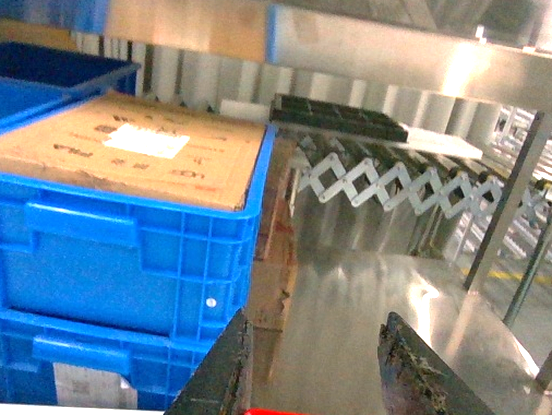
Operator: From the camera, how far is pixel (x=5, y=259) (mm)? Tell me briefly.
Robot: Roughly 439 mm from the viewpoint.
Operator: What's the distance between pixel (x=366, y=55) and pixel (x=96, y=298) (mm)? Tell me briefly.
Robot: 483 mm or so.
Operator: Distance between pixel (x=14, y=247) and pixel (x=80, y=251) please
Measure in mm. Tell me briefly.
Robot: Close to 65 mm.
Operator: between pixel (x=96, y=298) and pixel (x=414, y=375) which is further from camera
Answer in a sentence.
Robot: It's pixel (x=96, y=298).
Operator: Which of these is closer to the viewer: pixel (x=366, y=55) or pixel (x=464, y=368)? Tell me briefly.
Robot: Pixel (x=366, y=55), by the look of it.
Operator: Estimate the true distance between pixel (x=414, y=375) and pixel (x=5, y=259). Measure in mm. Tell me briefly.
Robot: About 471 mm, straight-line.
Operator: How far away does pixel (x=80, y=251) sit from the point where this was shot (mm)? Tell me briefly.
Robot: Roughly 430 mm.
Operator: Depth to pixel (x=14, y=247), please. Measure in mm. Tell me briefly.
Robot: 429 mm.
